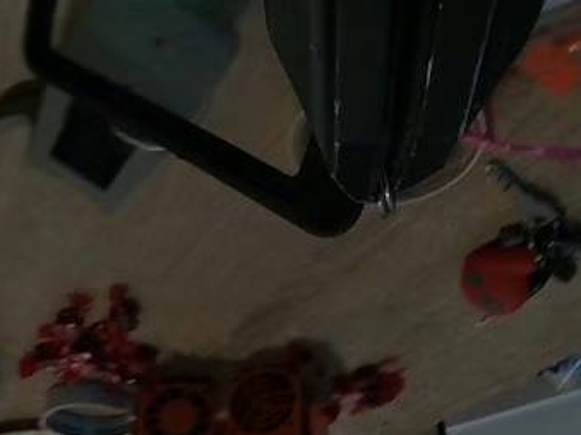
**Question:** The point at (40, 415): less than 300 millimeters from camera?
**Answer:** no

**Question:** Checking: how far is the point at (441, 117) from my camera right now?
**Answer:** 83 millimeters

**Question:** Distance of the point at (475, 196) from the lens?
**Answer:** 407 millimeters

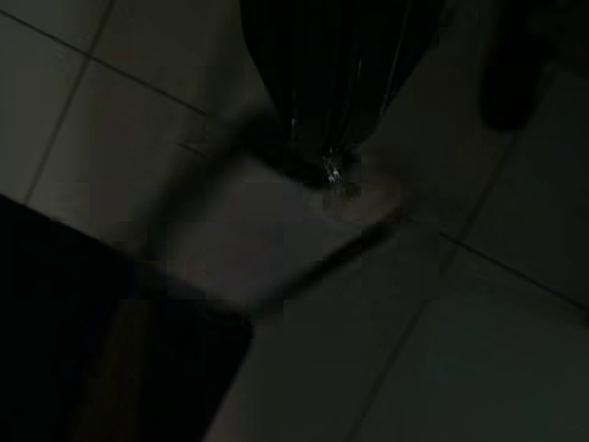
**Question:** The point at (446, 317): less than 2000 millimeters from camera?
**Answer:** yes

**Question:** Checking: how far is the point at (403, 23) from my camera right now?
**Answer:** 71 millimeters

**Question:** Distance of the point at (454, 281) from the lens?
**Answer:** 731 millimeters

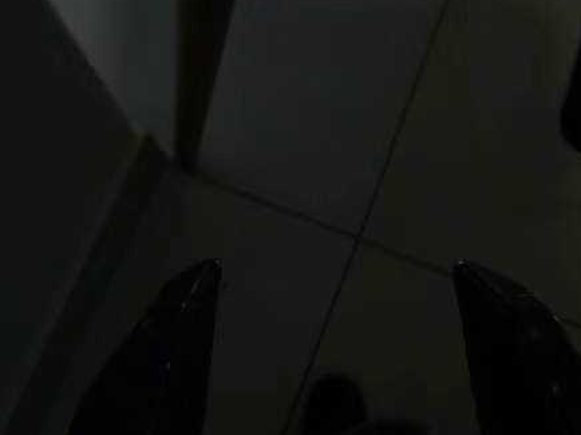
**Question:** The point at (309, 202): less than 500 millimeters from camera?
**Answer:** no

**Question:** Checking: how far is the point at (378, 200) from my camera right now?
**Answer:** 707 millimeters

**Question:** Distance of the point at (478, 276) from the lens?
**Answer:** 103 millimeters

